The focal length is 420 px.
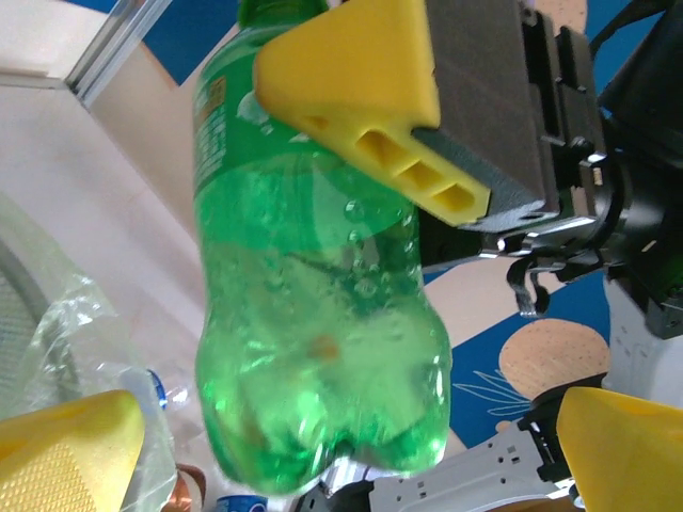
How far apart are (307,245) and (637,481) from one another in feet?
0.243

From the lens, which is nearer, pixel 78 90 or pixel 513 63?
pixel 513 63

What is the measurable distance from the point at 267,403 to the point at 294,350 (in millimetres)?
12

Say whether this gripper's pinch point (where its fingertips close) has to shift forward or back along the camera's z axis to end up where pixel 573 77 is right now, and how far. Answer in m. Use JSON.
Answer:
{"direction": "forward", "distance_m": 0.030}

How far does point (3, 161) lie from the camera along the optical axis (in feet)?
1.711

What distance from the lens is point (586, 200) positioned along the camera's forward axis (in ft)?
0.415

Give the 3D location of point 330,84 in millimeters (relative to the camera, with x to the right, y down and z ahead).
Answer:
(-2, -35, 86)

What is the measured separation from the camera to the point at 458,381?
75.7 cm

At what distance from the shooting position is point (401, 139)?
8.5 centimetres

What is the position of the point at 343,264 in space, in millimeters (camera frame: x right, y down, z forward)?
(0, 2, 96)

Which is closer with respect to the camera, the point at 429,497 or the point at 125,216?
the point at 429,497

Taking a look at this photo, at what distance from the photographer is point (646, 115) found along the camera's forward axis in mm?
159

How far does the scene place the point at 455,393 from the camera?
76.7 centimetres

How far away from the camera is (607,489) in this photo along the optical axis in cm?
7.8

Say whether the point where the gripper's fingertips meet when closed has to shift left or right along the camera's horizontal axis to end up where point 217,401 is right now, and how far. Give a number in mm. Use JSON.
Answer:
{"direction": "left", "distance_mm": 28}

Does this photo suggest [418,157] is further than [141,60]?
No

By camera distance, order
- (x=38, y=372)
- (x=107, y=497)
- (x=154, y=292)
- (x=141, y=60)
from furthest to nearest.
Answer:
(x=141, y=60)
(x=154, y=292)
(x=38, y=372)
(x=107, y=497)

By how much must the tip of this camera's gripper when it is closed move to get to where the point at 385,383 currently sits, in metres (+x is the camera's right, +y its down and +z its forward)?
(0.008, -0.006, 0.001)

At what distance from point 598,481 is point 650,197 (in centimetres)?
14.6

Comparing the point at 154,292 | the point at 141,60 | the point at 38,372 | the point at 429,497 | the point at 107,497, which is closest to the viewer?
the point at 107,497

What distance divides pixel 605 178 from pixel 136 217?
643 mm

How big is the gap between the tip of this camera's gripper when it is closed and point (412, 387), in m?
0.016

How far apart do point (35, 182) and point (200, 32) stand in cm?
34.6

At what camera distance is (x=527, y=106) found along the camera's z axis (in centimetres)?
10.0

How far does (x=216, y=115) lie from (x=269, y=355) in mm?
57

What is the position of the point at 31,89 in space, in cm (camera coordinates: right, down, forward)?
(-47.1, -25.2, 63.0)

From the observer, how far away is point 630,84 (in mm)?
163
